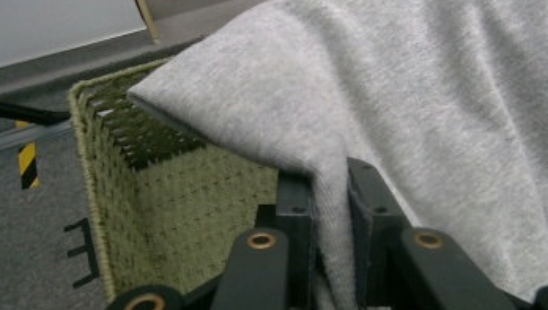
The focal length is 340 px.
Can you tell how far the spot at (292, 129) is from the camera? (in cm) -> 9.1 centimetres
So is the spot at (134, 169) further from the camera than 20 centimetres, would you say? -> yes
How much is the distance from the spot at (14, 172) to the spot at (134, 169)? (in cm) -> 103.3 centimetres
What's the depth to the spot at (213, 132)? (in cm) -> 9.3 centimetres
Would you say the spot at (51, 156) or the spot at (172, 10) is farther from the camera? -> the spot at (172, 10)
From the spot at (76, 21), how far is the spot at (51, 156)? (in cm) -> 54.2 centimetres
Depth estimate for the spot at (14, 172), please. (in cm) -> 114.0 centimetres
